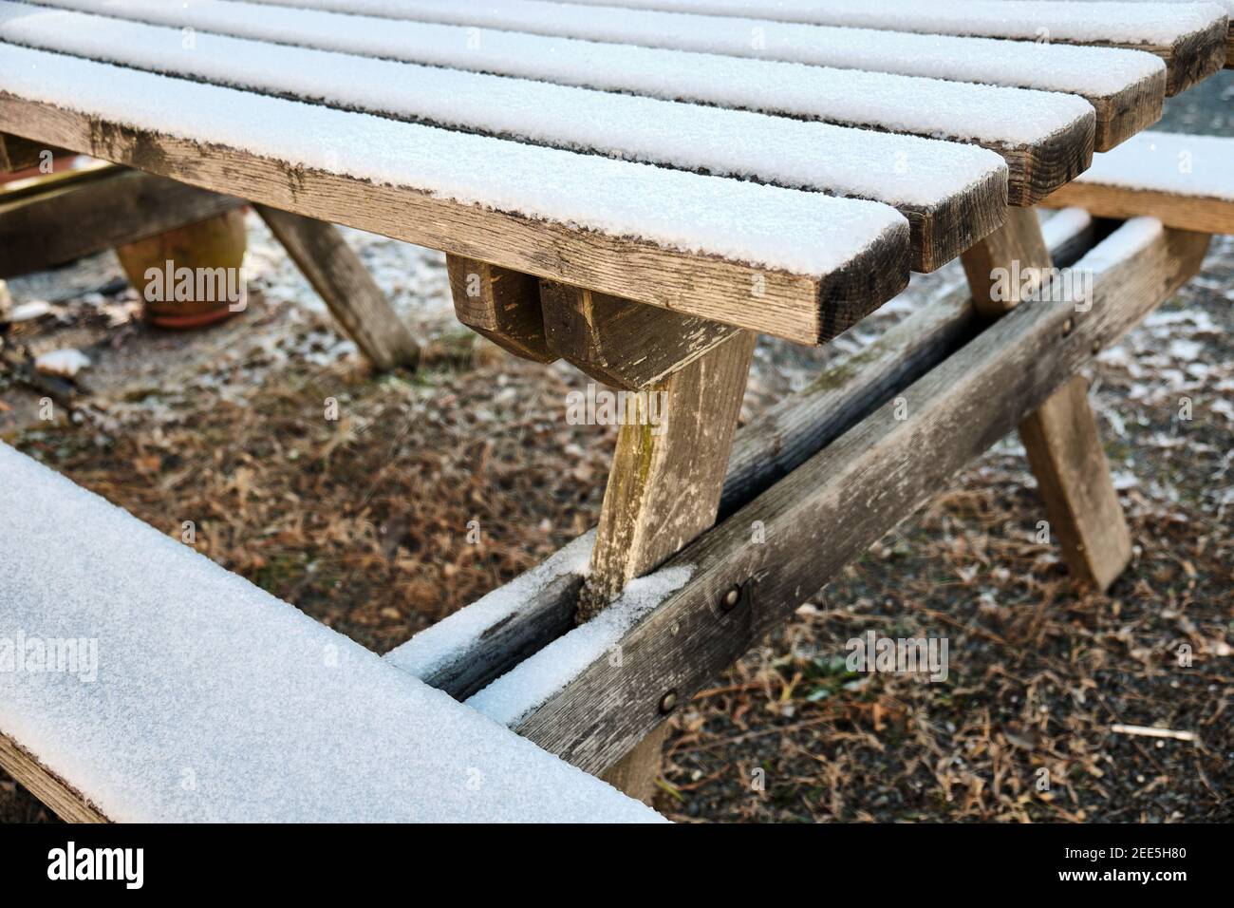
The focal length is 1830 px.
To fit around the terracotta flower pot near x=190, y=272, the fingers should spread 0.9 feet.
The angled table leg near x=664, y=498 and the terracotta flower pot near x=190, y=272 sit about 7.5 feet from each other.
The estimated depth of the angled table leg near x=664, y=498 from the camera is 6.7 feet.
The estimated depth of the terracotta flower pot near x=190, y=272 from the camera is 13.3 feet.
